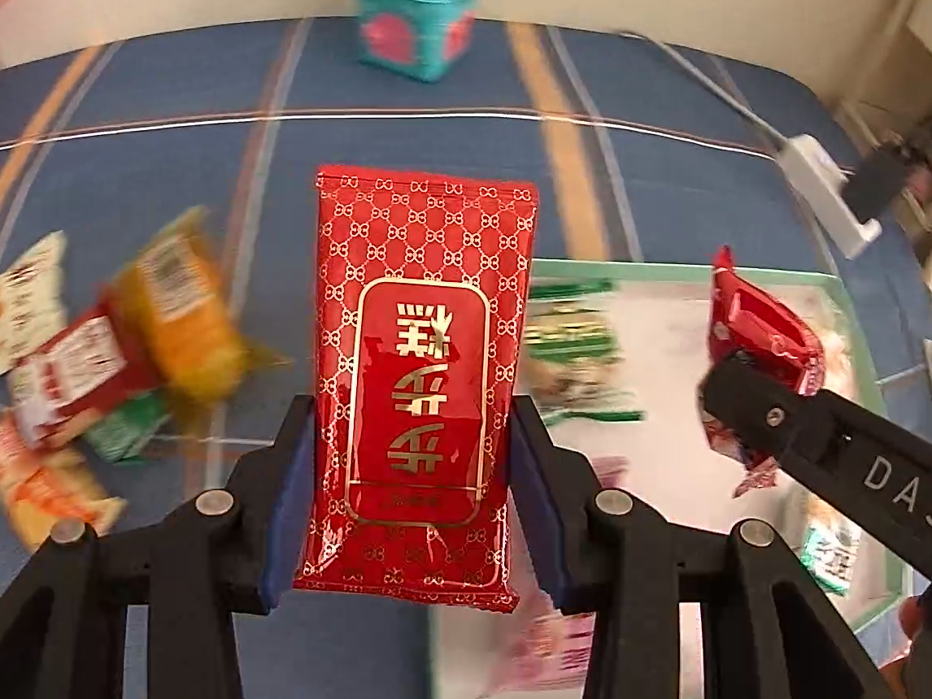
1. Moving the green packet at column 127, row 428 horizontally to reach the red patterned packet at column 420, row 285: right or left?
Right.
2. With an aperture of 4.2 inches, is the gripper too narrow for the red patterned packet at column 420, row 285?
Nope.
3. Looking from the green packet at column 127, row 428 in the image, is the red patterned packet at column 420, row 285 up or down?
Up.
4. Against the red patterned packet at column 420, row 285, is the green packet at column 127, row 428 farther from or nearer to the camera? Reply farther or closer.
Farther.
